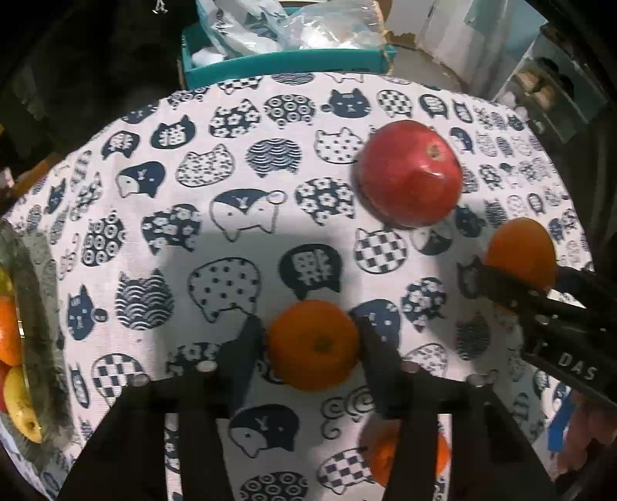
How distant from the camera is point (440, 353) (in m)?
0.134

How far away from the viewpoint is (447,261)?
0.156 m

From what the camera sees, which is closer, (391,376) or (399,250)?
(391,376)

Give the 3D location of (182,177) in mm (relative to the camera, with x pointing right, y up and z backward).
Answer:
(-85, 56, -140)

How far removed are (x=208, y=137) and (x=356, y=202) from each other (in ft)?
0.399

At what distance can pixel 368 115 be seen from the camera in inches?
6.99

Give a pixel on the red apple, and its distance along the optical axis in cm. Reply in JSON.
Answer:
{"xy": [410, 177], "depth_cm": 11.4}

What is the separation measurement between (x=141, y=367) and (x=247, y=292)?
0.078 metres

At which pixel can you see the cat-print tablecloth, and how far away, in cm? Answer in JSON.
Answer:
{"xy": [239, 215], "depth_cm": 13.9}

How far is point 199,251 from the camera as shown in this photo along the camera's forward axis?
12.9 centimetres

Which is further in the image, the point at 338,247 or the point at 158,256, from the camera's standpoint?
the point at 338,247

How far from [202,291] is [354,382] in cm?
10.2

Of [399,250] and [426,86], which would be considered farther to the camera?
[426,86]

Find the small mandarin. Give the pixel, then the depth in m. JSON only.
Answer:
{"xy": [313, 343], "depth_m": 0.090}

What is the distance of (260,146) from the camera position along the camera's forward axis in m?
0.156

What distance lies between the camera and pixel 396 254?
6.00 inches

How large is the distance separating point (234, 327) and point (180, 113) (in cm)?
17.3

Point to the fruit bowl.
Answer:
[37,308]

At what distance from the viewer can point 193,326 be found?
0.378 ft

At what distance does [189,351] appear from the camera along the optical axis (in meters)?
0.111

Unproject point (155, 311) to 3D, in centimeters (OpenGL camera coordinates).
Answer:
(-8.4, -2.9, -11.0)
